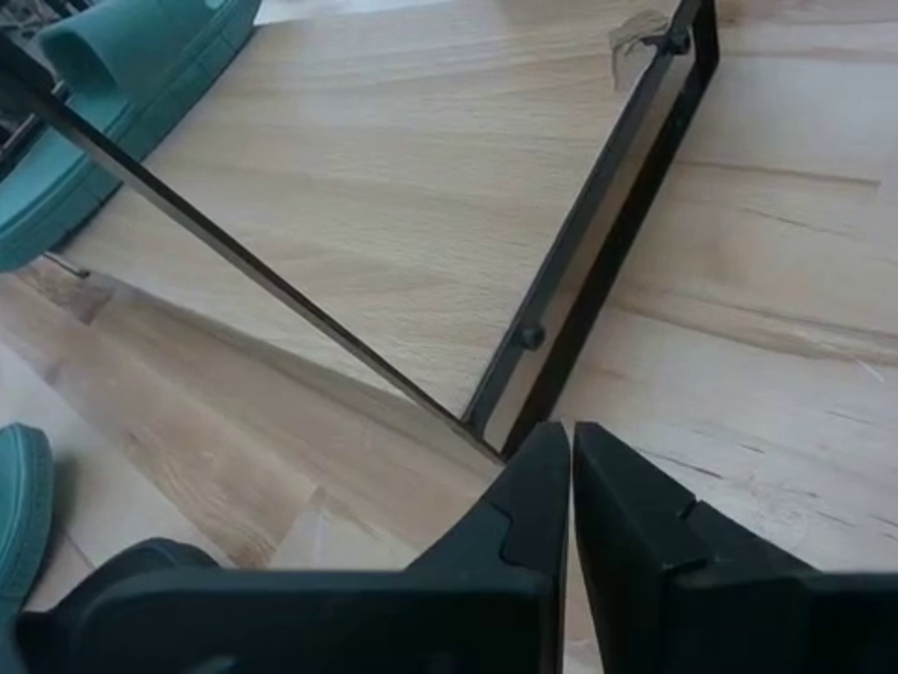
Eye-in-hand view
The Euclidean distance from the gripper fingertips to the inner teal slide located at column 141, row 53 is 39.0 centimeters.
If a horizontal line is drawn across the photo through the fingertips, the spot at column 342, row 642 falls below it.
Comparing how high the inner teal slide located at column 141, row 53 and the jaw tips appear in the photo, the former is higher.
